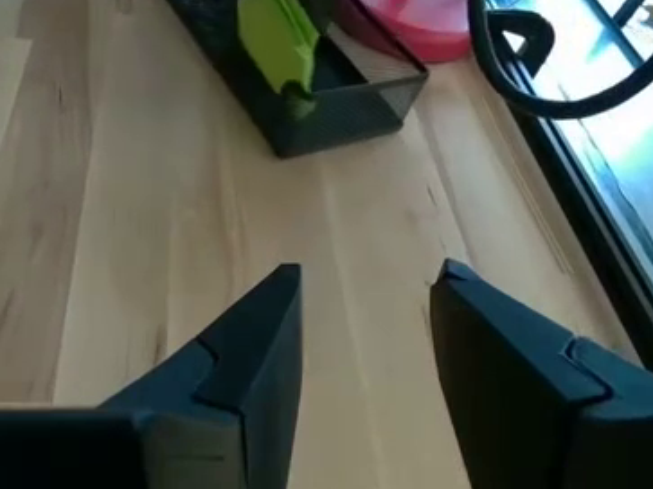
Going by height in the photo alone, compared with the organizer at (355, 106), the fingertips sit lower.
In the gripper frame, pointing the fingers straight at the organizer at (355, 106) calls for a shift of 0.010 m to the right and 0.026 m down.
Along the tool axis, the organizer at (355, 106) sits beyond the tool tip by 0.270 m.
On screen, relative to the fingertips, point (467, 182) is higher.
